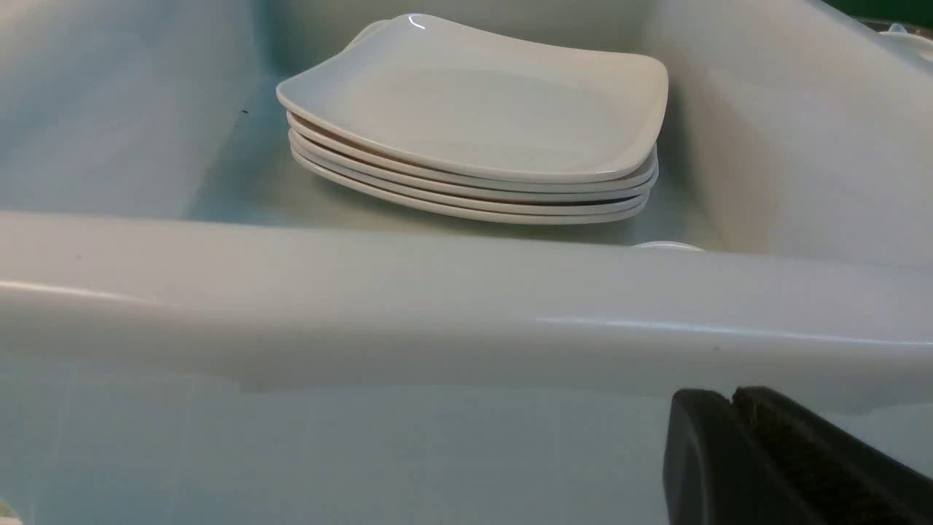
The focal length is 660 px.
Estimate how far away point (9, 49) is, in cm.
24.2
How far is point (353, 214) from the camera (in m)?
0.422
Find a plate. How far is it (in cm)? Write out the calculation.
Pixel: (474, 103)
Opposite edges: (310, 69), (657, 134)
Span in the image = √((657 - 310)² + (134 - 69)²) = 353 px
Actual span ≈ 23.8 cm
Depth = focal length · actual span / span in the image = 660 · 23.8 / 353 = 44.5 cm
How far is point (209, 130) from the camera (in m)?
0.455
